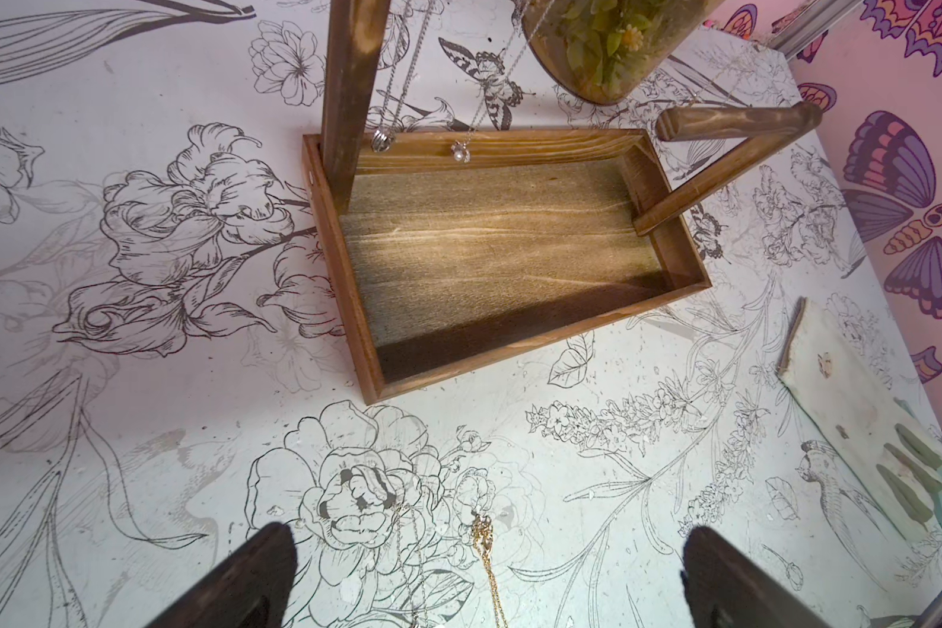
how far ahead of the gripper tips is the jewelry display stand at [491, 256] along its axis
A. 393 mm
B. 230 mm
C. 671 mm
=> B
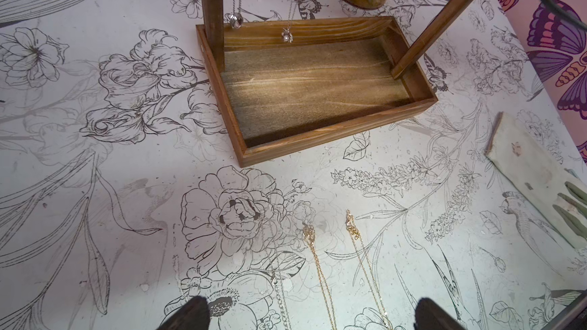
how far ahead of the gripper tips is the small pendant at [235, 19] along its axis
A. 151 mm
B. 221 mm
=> B
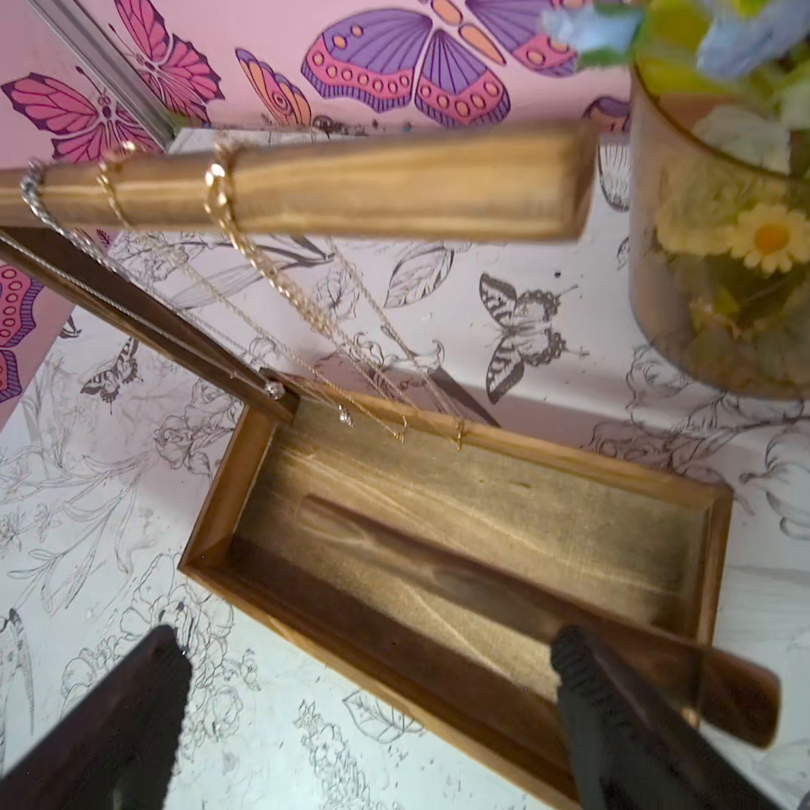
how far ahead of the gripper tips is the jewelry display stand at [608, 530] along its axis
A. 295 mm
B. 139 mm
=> B
